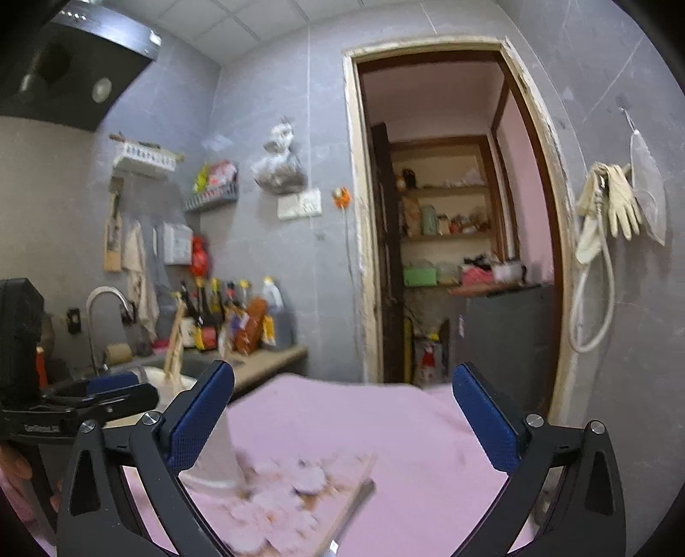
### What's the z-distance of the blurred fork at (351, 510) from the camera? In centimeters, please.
20.1 cm

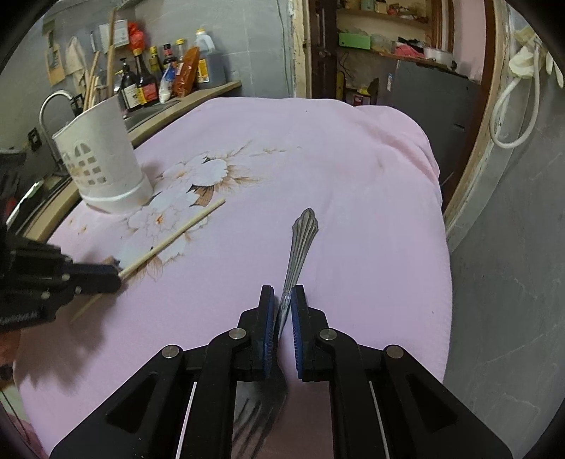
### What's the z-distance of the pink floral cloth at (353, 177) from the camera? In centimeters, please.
20.5 cm

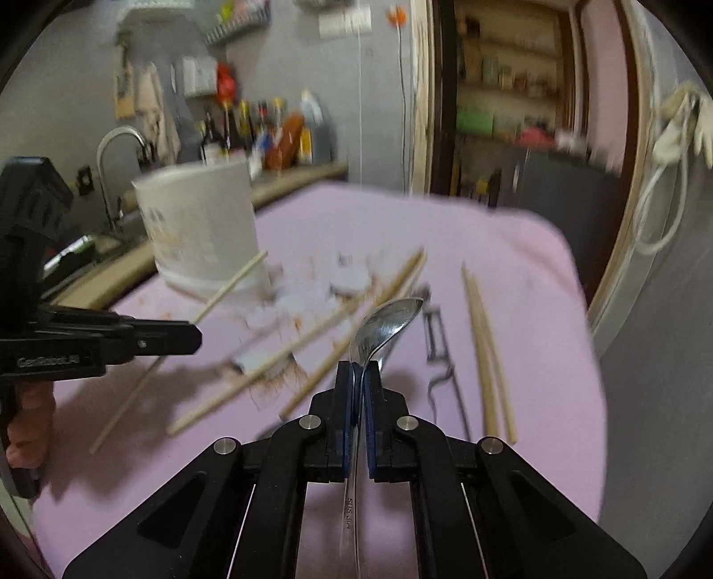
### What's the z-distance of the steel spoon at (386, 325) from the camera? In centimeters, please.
14.0 cm

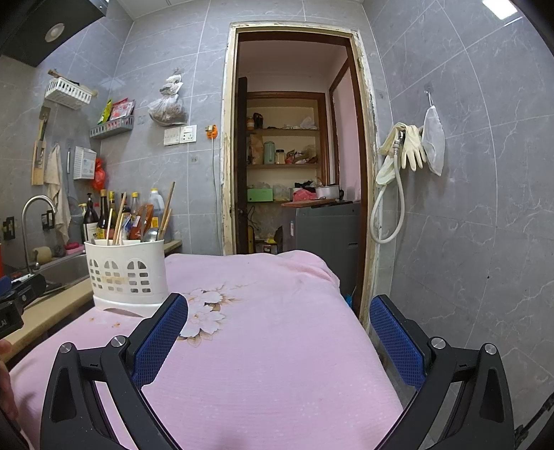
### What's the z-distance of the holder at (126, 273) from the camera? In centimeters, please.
29.3 cm

